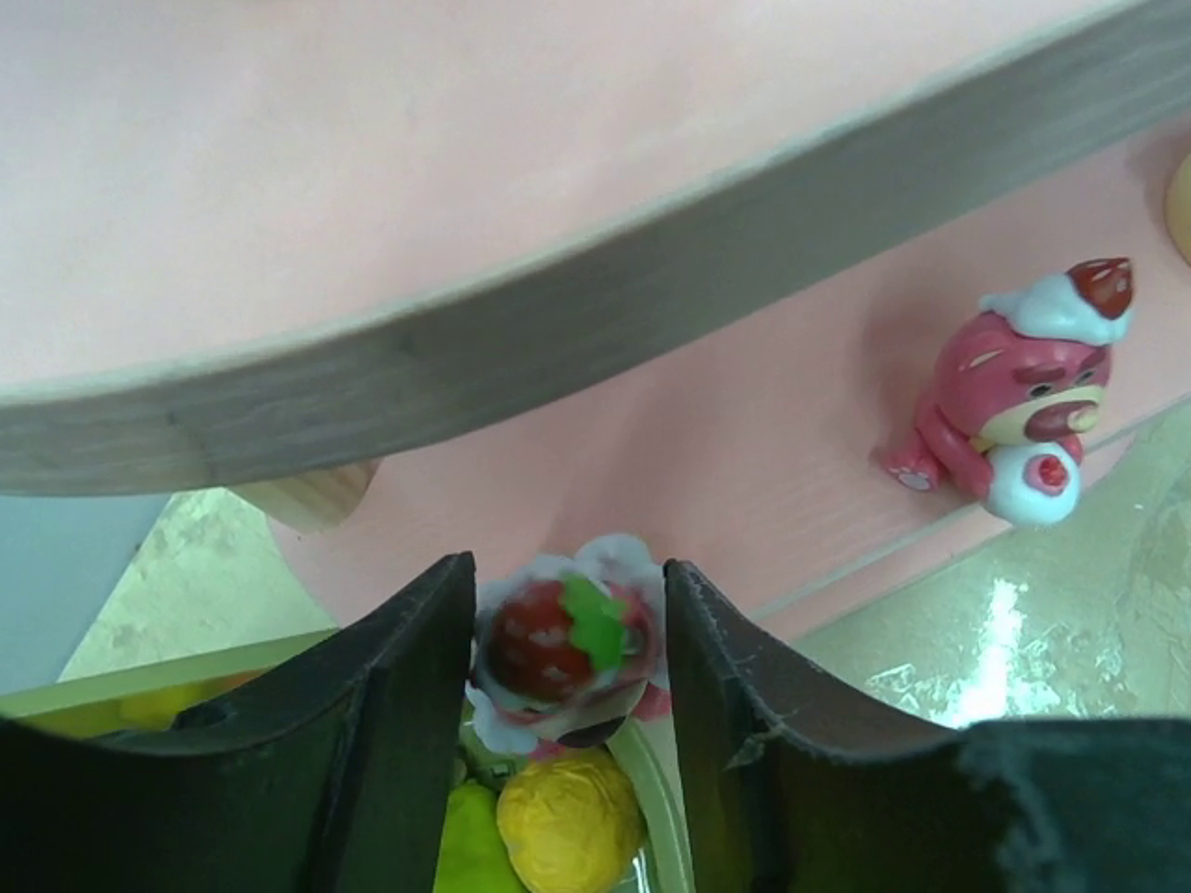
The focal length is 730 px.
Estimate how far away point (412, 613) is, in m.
0.108
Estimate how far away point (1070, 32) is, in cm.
4.0
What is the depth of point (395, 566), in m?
0.202
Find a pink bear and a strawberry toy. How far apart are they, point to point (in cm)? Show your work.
Pink bear: at (1015, 400), depth ≈ 15.5 cm
Strawberry toy: at (559, 642), depth ≈ 13.1 cm
Gap in the image plane ≈ 10.6 cm
Depth gap = 15.5 - 13.1 = 2.4 cm
Distance = √(gap in the image plane² + depth gap²) = √(10.6² + 2.4²) = 10.9 cm
